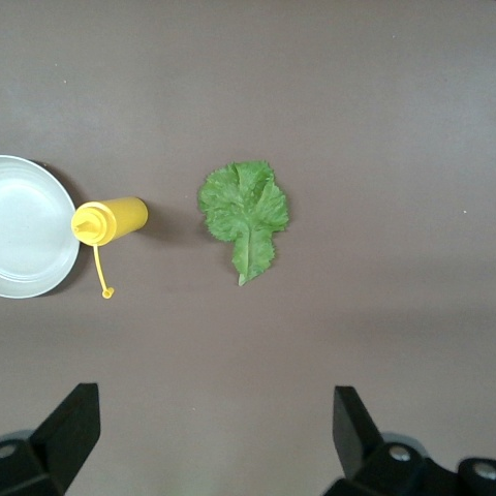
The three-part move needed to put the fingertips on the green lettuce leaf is 0.9 cm right, 7.7 cm up and 38.6 cm forward.
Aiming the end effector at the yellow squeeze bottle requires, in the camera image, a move up.
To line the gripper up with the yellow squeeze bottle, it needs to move 13.8 cm left.
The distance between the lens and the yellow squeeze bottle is 41.5 cm.
